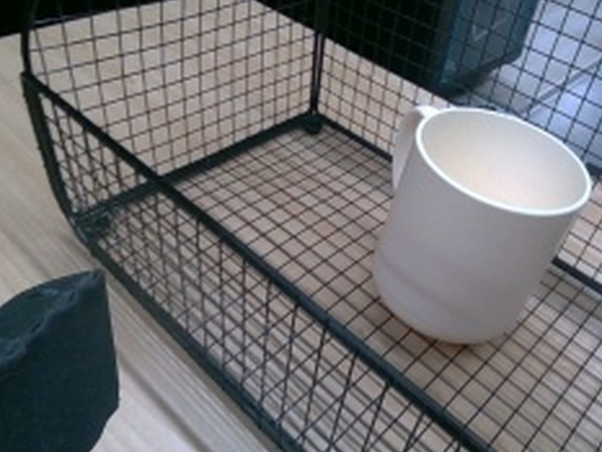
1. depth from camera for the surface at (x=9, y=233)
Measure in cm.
33.4
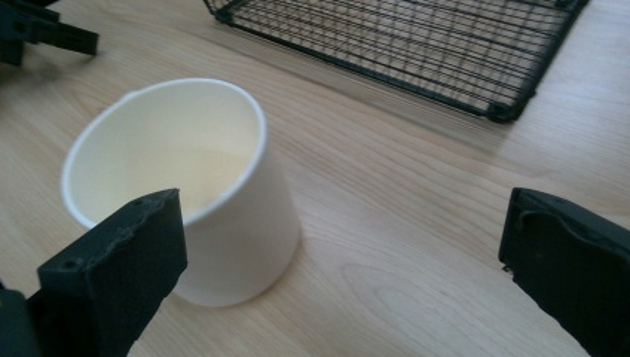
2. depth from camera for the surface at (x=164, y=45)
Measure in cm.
34.7
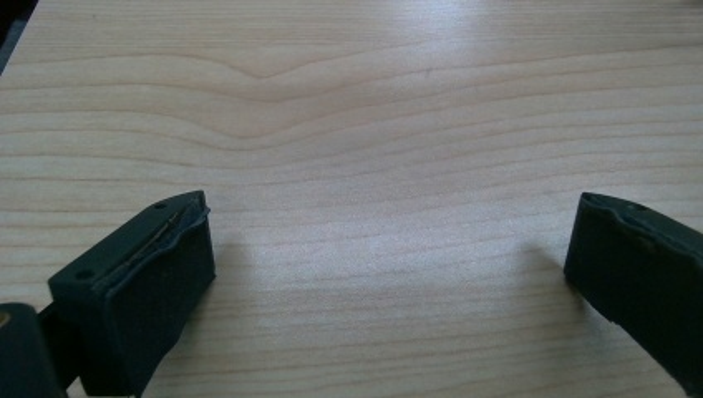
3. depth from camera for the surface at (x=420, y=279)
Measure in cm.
9.6
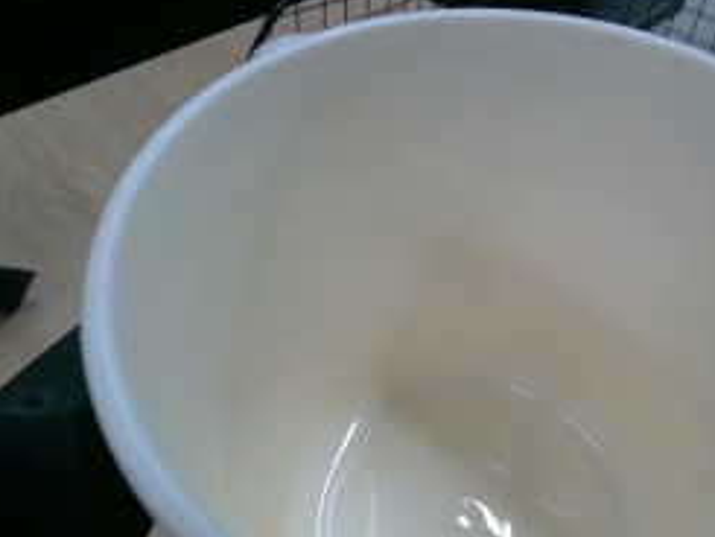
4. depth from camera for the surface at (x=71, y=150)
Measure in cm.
44.7
